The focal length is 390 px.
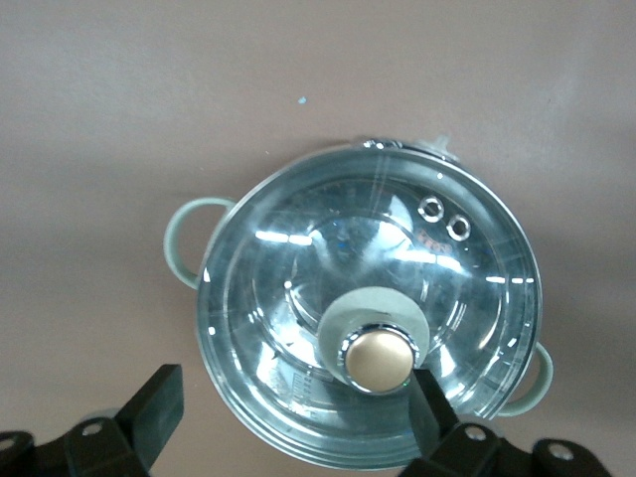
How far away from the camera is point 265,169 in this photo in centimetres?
37.9

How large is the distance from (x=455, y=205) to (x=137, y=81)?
31.1cm

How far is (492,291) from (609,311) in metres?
0.220

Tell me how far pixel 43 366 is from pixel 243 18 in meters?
0.424

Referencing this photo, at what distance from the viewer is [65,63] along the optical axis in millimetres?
360

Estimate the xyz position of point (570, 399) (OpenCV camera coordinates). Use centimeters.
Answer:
(28.1, 17.7, 42.9)

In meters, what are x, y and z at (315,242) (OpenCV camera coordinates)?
(-0.005, 0.000, 0.352)

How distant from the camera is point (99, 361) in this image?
16.64 inches

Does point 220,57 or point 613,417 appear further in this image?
point 613,417

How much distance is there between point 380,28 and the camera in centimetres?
35.2

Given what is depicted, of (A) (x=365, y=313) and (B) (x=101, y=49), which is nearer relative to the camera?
(A) (x=365, y=313)

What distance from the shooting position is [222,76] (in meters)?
0.361

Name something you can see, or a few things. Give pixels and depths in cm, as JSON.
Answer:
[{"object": "knob", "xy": [377, 359], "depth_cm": 21.0}]

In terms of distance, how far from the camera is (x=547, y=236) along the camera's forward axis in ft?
1.284

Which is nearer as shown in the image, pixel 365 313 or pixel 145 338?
pixel 365 313

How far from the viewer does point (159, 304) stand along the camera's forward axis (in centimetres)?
40.9

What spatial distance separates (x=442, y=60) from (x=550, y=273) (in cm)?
24.3

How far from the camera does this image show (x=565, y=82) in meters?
0.361
